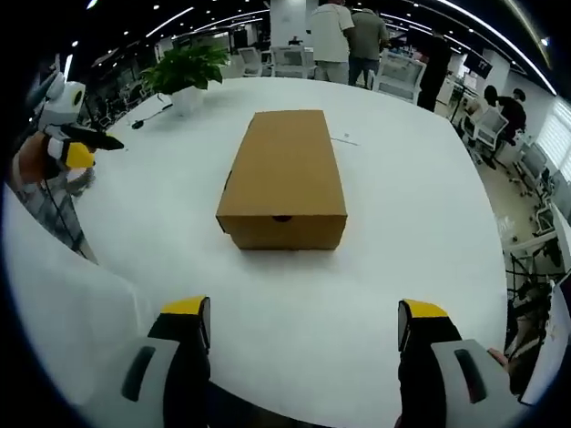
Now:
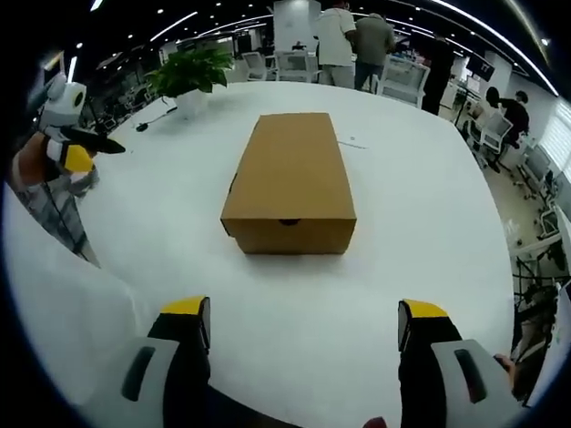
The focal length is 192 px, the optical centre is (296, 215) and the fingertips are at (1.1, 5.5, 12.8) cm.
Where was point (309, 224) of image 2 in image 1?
[301, 221]
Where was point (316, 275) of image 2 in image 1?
[310, 271]
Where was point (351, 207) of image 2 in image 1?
[343, 203]
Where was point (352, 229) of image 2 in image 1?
[344, 225]
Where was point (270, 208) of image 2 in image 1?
[264, 206]
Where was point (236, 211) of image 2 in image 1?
[231, 208]
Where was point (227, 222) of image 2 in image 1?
[222, 219]
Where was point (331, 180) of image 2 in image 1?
[324, 177]
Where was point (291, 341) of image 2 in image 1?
[287, 336]
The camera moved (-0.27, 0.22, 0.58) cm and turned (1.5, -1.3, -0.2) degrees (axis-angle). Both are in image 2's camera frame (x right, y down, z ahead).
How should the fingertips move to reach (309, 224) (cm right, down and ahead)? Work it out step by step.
In image 1: (301, 221)
Lens distortion: small
With the camera's turn undone = (301, 221) rotated by (-1.5, 1.3, 0.2) degrees = (305, 226)
Shift in x = 305 - 309 = -4 px, too small to triangulate
Depth by eye ≈ 21.4 cm
Right of the camera = (x - centre x) · depth / focal length = (309 - 296) · 21.4 / 192 = 1.4 cm
Down from the camera = (y - centre y) · depth / focal length = (224 - 215) · 21.4 / 192 = 1.0 cm
Offset = (right, down, depth) - fingertips = (1.4, 1.0, 21.4) - (1.1, 5.5, 12.8) = (0.3, -4.5, 8.6) cm
Between the fingers? no
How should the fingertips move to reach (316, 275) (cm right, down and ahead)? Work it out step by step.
In image 1: (310, 271)
Lens distortion: small
With the camera's turn undone = (310, 271) rotated by (-1.5, 1.3, 0.2) degrees = (314, 277)
Shift in x = 314 - 316 = -2 px, too small to triangulate
Depth by eye ≈ 26.1 cm
Right of the camera ≈ 2.8 cm
Down from the camera ≈ 8.5 cm
Offset = (right, down, depth) - fingertips = (2.8, 8.5, 26.1) - (1.1, 5.5, 12.8) = (1.7, 3.0, 13.3) cm
Between the fingers? no
